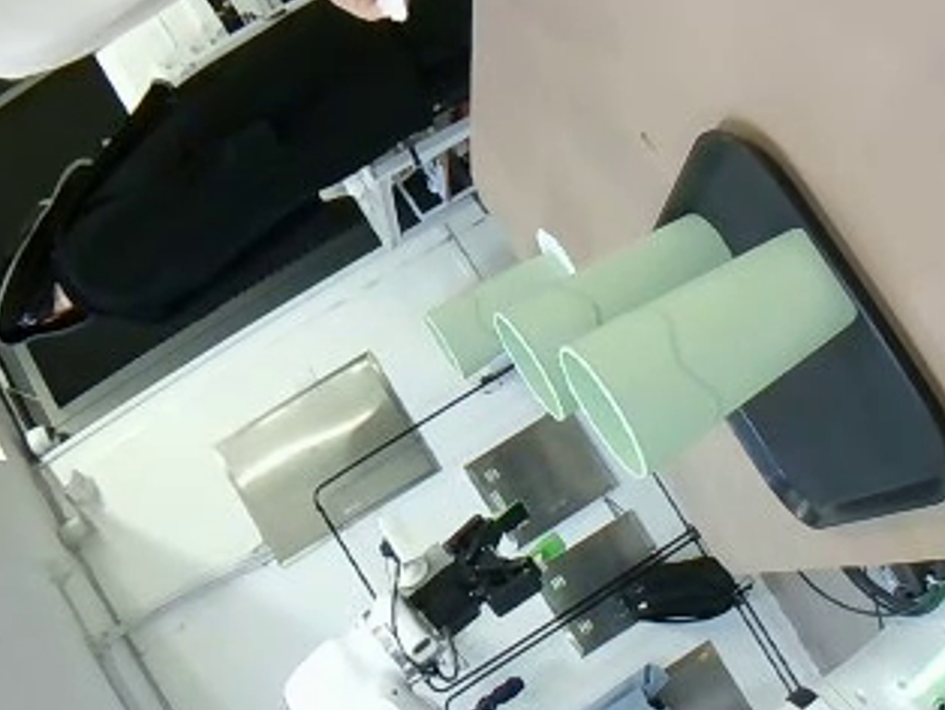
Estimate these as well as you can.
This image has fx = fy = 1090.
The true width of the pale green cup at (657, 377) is 3 inches.
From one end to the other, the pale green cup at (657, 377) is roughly 7 inches.
